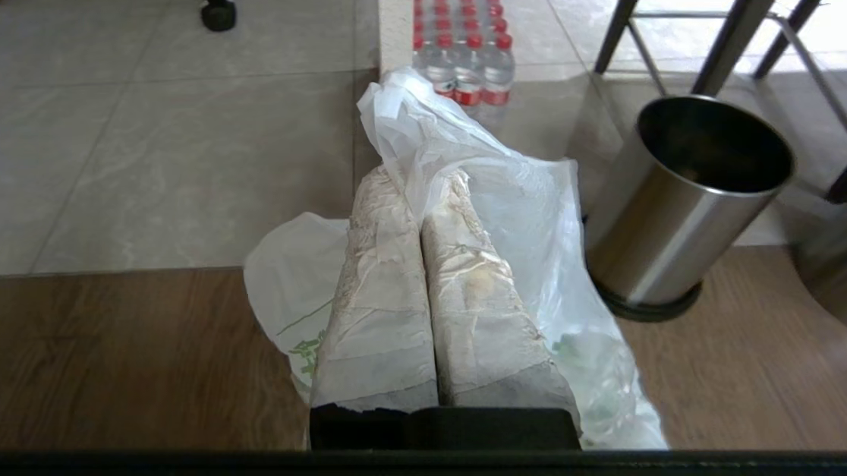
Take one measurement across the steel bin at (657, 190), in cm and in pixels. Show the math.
Actual span ≈ 19.2 cm
Edges: (616, 157), (728, 247)
Span in pixels = √((728 - 616)² + (247 - 157)²) = 144 px
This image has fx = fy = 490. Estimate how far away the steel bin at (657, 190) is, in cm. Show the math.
Depth = focal length × actual span / span in pixels = 490 × 19.2 / 144 = 65.3 cm
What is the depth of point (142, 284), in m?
0.891
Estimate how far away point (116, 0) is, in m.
1.640
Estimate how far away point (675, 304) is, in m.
0.799
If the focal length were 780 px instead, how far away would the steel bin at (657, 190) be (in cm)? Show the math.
Depth = focal length × actual span / span in pixels = 780 × 19.2 / 144 = 104.0 cm
